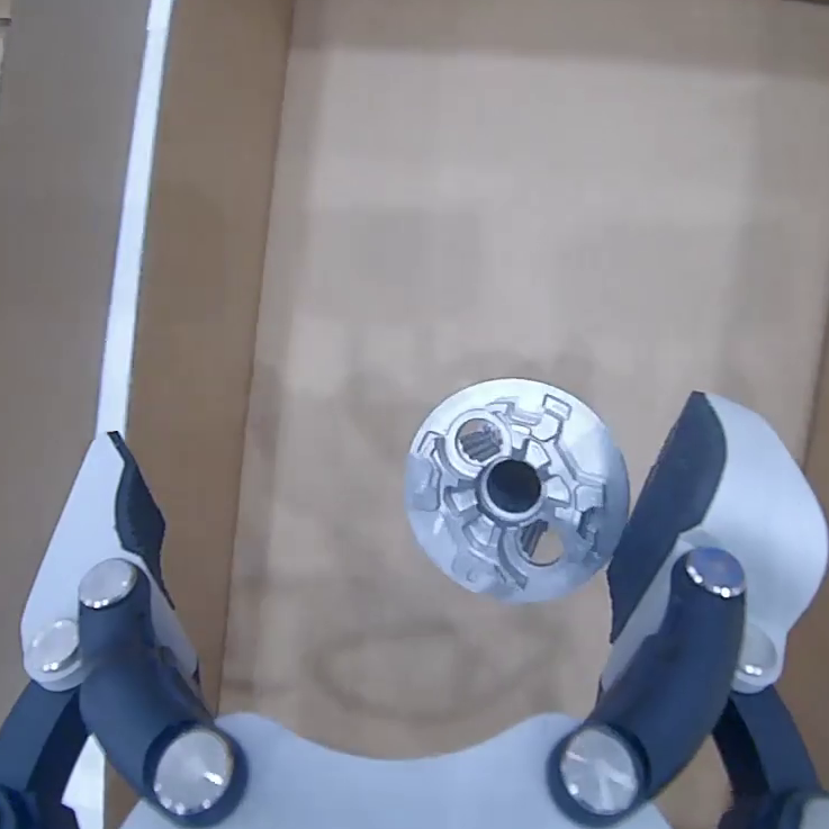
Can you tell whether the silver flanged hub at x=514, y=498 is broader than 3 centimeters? Yes
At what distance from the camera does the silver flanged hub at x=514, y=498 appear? 4.1 inches
